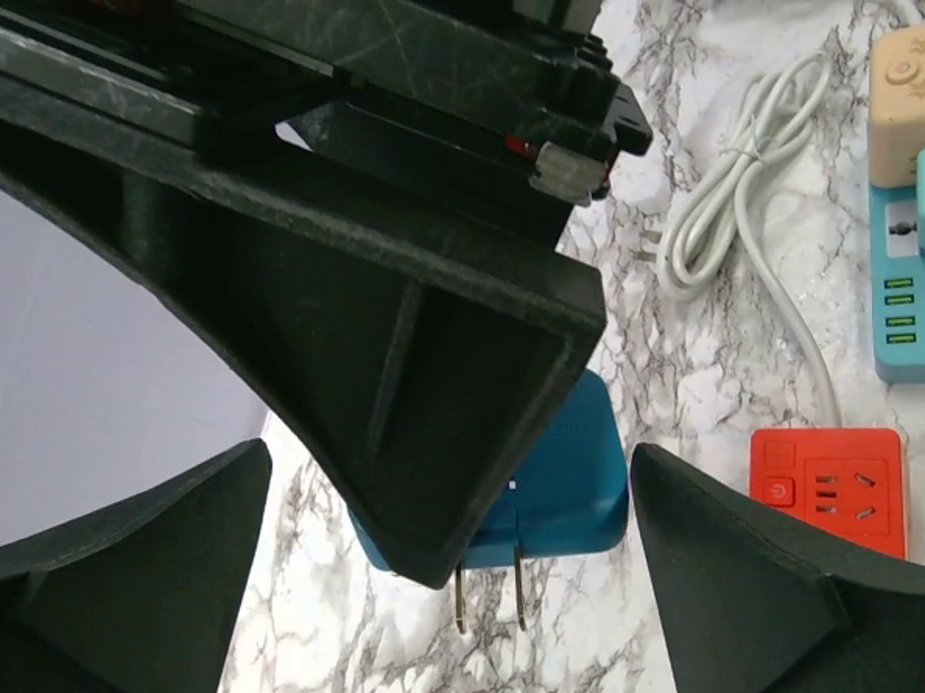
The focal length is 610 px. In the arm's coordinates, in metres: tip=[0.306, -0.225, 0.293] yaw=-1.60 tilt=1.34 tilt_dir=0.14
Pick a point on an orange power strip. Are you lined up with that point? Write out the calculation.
Orange power strip: pixel (837, 478)
Going straight down, the gripper lands at: (449, 458)
Gap right in the image: about 0.067 m
Gap up in the image: about 0.023 m (measured in the arm's xy plane; from this camera angle, the point appears below the landing spot)
Image right, in the arm's axes = (cos(yaw), sin(yaw)) = (cos(-1.60), sin(-1.60)) = (-0.029, -1.000)
Image up, in the arm's axes = (-sin(yaw), cos(yaw)) = (1.000, -0.029)
Move = gap right * image right + gap up * image up = 0.067 * (-0.029, -1.000) + 0.023 * (1.000, -0.029) = (0.021, -0.068) m
New position = tip + move = (0.306, -0.225) + (0.021, -0.068) = (0.327, -0.293) m
Distance to move = sqrt(0.021^2 + (-0.068)^2) = 0.071 m
Lined up (within 0.02 m)? 0.071 >= 0.02, so no
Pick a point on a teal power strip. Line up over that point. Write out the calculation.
Teal power strip: pixel (919, 291)
Going straight down, the gripper lands at: (449, 458)
Gap right in the image: about 0.121 m
Gap up in the image: about 0.127 m
Image right, in the arm's axes = (cos(yaw), sin(yaw)) = (cos(-1.60), sin(-1.60)) = (-0.029, -1.000)
Image up, in the arm's axes = (-sin(yaw), cos(yaw)) = (1.000, -0.029)
Move = gap right * image right + gap up * image up = 0.121 * (-0.029, -1.000) + 0.127 * (1.000, -0.029) = (0.123, -0.125) m
New position = tip + move = (0.306, -0.225) + (0.123, -0.125) = (0.429, -0.350) m
Distance to move = sqrt(0.123^2 + (-0.125)^2) = 0.175 m
Lined up before moving (within 0.02 m)? 0.175 >= 0.02, so no
